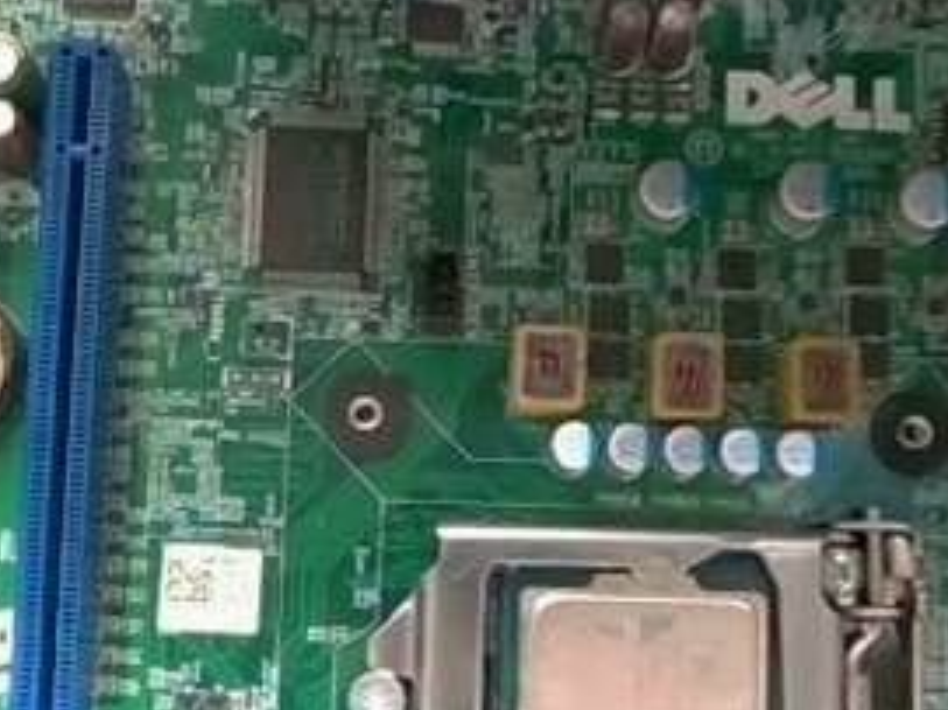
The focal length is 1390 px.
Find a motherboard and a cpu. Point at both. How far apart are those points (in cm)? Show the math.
Motherboard: at (229, 5), depth ≈ 19.2 cm
Cpu: at (638, 708), depth ≈ 17.8 cm
Gap across the image ≈ 10.9 cm
Depth gap = 19.2 - 17.8 = 1.4 cm
Distance = sqrt(gap across the image^2 + depth gap^2) = sqrt(10.9^2 + 1.4^2) = 11.0 cm
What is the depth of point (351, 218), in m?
0.19
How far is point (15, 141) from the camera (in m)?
0.18
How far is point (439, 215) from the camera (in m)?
0.19
